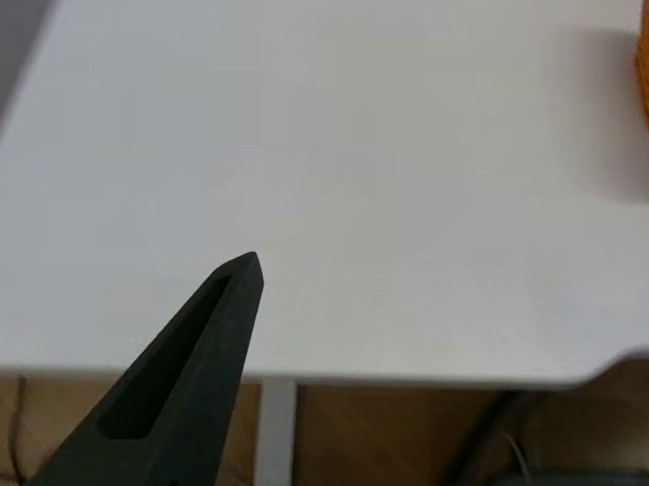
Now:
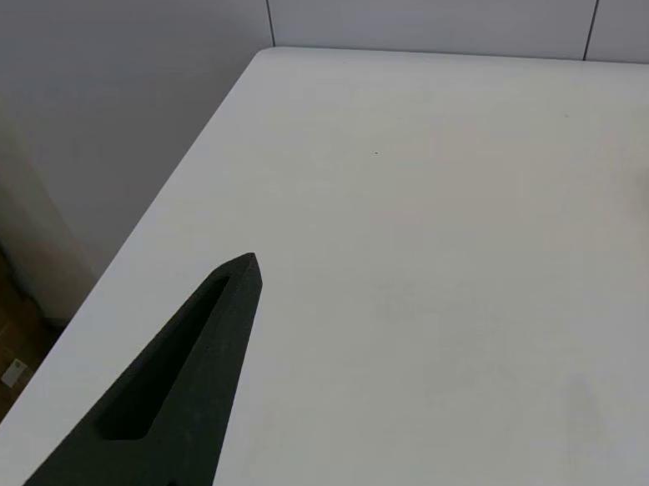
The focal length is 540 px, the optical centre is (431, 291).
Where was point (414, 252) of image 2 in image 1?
[327, 120]
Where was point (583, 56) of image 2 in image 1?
out of view
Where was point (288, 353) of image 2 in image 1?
[208, 227]
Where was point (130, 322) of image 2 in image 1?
[43, 196]
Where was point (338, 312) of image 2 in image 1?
[254, 185]
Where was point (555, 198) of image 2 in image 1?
[469, 62]
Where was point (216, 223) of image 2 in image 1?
[116, 83]
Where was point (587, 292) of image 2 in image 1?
[489, 166]
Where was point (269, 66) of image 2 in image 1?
out of view
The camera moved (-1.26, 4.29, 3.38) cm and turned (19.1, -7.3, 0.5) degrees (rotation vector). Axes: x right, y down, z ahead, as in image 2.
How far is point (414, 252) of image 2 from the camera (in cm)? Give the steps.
In image 1: (327, 120)
Lens distortion: small
Corrected for the turn = (327, 120) rotated by (-19.1, 7.3, -0.5) degrees = (400, 307)
Parallax in y = 307 - 252 = 55 px
Pixels from centre = 307 - 291 = 16 px
Depth = (focal length * move down - pixels from centre * move ahead) / parallax = (540 * 4.29 - 16 * 3.38) / 55 = (2316.6 - 54.08) / 55 = 2262.52 / 55 = 41.1 cm
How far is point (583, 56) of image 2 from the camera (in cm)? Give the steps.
In image 1: out of view, so can't triangulate
Estimated depth: about 68.1 cm
